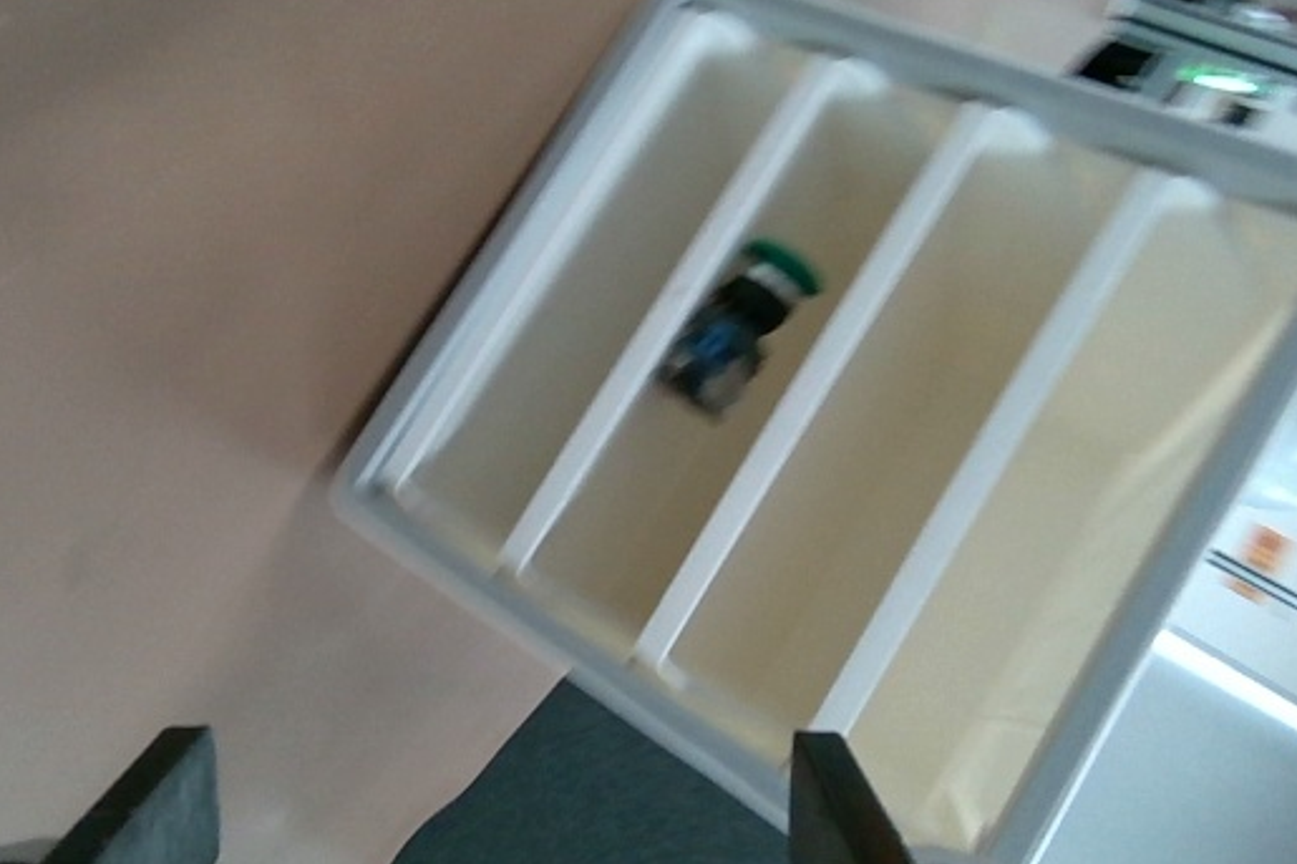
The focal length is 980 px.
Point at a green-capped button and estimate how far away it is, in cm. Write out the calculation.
Position in the image: (744, 323)
Endpoints: (685, 397), (793, 251)
Size in the image = √((793 - 685)² + (397 - 251)²) = 182 px
True size ≈ 7.8 cm
Depth = focal length × true size / size in the image = 980 × 7.8 / 182 = 42.0 cm
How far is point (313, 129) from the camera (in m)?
0.322
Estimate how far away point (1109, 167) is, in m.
0.364
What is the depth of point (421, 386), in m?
0.417
